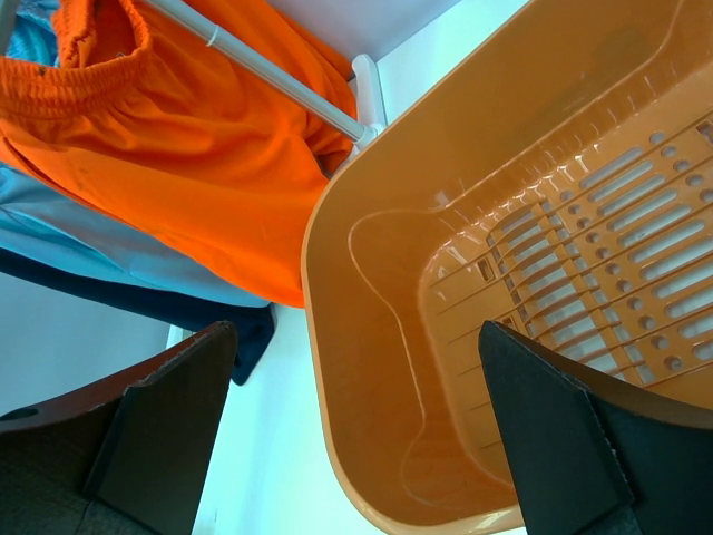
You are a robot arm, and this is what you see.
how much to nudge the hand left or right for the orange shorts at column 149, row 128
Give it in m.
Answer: 0.208 m left.
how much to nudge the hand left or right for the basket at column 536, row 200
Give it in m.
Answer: 0.160 m right.
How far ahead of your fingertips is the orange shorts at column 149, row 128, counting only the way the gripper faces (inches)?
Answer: 12.1 in.
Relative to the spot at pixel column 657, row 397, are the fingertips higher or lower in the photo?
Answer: Higher.
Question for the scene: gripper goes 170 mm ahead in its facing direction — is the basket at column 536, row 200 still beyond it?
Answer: Yes.
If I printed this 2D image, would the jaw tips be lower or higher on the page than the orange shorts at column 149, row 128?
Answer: Lower.
